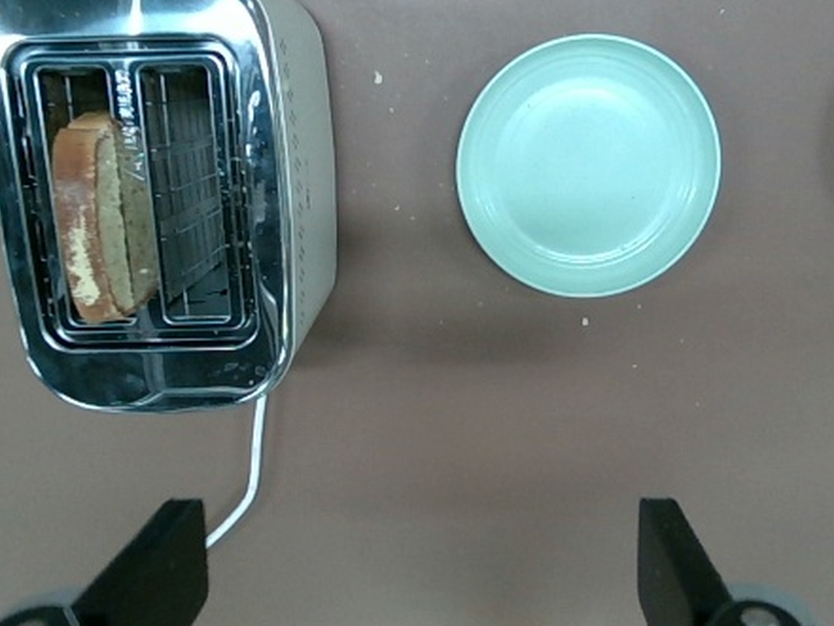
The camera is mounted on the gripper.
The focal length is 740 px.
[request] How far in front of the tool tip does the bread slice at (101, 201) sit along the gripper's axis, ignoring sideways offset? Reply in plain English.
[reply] Along the tool axis, the bread slice at (101, 201) sits beyond the tool tip by 7.5in.
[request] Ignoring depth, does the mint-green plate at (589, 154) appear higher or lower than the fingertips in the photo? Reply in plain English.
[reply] The mint-green plate at (589, 154) is higher in the photo.
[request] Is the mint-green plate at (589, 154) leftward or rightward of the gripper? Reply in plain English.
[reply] From the hand's current position, the mint-green plate at (589, 154) is to the right.
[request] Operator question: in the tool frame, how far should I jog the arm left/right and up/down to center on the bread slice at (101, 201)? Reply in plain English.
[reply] In the gripper's frame, pointing the fingers straight at the bread slice at (101, 201) calls for a shift of 6.6in to the left and 2.5in up.
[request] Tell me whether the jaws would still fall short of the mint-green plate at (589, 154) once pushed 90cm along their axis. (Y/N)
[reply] N
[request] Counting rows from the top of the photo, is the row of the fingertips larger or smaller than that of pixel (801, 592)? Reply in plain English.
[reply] The row number is smaller for the fingertips.
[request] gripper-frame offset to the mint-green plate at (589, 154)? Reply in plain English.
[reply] In the tool frame, the offset from the fingertips to the mint-green plate at (589, 154) is 4.0in to the right, 3.6in up and 16.2in forward.
